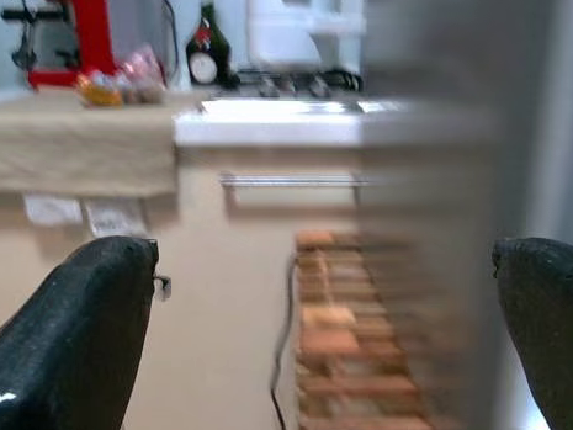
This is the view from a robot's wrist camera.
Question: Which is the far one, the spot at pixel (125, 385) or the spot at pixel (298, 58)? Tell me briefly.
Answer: The spot at pixel (298, 58) is further away.

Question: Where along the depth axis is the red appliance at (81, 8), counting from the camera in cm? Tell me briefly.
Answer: About 90.9 centimetres from the camera.

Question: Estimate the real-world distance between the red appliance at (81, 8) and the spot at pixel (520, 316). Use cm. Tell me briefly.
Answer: My estimate is 100.0 centimetres.

